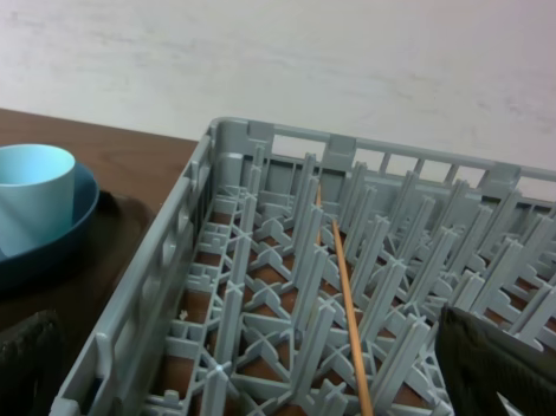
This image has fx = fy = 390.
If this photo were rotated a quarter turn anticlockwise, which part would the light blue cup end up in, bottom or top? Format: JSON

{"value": "bottom"}

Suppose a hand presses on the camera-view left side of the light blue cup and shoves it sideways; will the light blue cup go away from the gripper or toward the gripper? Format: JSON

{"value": "toward the gripper"}

